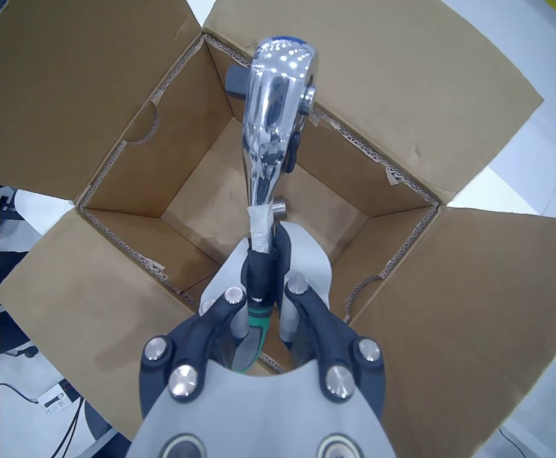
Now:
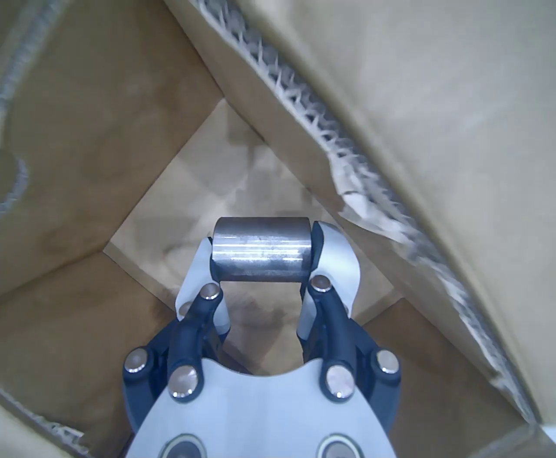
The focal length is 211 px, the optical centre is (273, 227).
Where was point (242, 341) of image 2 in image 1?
hidden
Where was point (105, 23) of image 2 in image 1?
[199, 65]
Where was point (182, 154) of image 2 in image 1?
[212, 148]
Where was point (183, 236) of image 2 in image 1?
[214, 195]
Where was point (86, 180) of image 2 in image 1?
[174, 141]
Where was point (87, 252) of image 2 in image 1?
[154, 211]
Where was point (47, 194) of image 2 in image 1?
[160, 141]
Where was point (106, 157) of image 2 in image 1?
[184, 130]
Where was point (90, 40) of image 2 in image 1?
[194, 71]
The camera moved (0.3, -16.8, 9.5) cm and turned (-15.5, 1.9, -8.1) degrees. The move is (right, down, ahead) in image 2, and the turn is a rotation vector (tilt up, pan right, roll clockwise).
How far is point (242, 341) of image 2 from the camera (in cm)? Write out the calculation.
Same point in image 1: hidden, so can't triangulate
Depth by eye ≈ 26.6 cm
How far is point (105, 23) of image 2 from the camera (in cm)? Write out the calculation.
Same point in image 1: (199, 65)
Lens distortion: too large to triangulate
Depth by eye ≈ 6.5 cm
